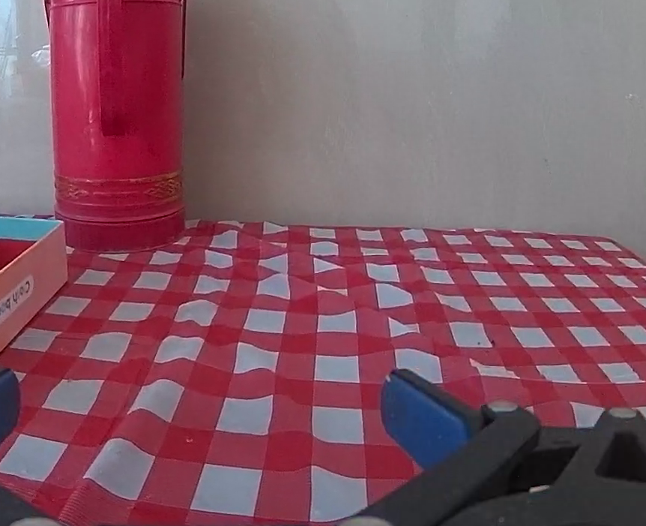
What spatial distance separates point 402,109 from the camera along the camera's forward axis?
0.68m

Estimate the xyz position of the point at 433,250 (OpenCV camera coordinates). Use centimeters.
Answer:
(12.4, -1.3, 61.7)

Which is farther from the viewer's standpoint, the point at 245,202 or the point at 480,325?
the point at 245,202

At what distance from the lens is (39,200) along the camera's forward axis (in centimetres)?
68.2

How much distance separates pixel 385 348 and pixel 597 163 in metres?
0.50

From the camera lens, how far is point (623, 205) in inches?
28.73

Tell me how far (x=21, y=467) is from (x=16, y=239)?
27.9 cm

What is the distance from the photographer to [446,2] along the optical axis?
635 millimetres

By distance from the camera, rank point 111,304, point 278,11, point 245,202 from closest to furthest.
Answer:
point 111,304, point 278,11, point 245,202

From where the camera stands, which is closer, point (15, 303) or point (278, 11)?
point (15, 303)

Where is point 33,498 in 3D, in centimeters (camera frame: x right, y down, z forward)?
(-13.2, 11.6, 22.5)

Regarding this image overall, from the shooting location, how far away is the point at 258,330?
0.42m

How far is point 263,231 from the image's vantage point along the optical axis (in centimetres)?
64.6

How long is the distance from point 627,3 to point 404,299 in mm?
557

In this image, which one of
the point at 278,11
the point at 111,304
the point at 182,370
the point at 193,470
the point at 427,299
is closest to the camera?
the point at 193,470

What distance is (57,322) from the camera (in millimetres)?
399

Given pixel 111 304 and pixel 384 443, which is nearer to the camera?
pixel 384 443

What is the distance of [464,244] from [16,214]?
57.1cm

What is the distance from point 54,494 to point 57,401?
0.08m

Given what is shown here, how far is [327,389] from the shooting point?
1.151 ft

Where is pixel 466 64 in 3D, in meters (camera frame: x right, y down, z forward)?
(0.190, -0.243, 0.662)

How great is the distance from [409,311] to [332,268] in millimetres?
104

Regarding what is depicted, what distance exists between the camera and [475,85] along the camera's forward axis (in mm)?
670
